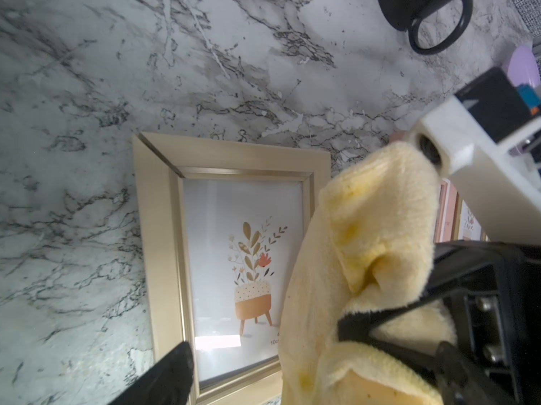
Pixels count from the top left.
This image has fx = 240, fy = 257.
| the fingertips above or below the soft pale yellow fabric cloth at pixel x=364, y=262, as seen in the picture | Below. |
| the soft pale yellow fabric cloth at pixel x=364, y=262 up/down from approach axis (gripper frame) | 25 millimetres up. |
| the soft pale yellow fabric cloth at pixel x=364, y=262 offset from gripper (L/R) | 25 millimetres right. |
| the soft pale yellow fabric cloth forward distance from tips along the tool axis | 20 millimetres. |
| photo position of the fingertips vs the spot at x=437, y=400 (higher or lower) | Higher. |
